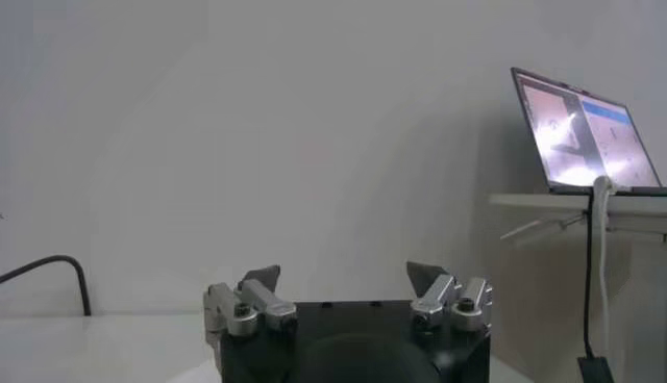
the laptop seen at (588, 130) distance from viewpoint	29 in
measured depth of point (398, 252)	26 in
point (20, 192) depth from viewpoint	18 in
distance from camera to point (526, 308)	31 in
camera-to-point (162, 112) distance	20 in
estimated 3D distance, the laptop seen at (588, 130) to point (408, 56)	17 in
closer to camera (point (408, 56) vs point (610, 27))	point (408, 56)
